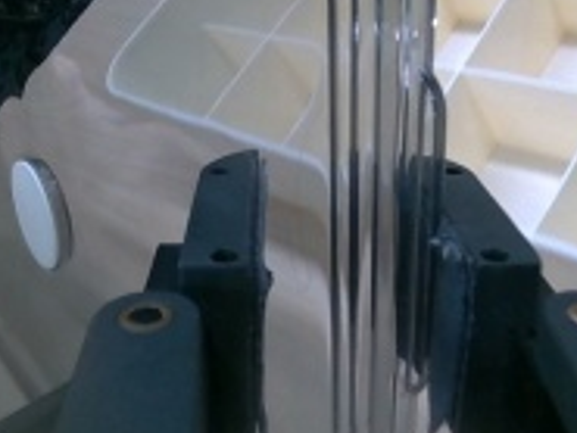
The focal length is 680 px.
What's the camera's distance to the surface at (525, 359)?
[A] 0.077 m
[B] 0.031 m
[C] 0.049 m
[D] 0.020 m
[A] 0.077 m
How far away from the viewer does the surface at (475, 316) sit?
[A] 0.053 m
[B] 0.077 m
[B] 0.077 m
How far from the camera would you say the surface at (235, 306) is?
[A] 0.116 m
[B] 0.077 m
[B] 0.077 m
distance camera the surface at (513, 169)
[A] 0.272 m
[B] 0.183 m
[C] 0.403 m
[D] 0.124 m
[A] 0.272 m
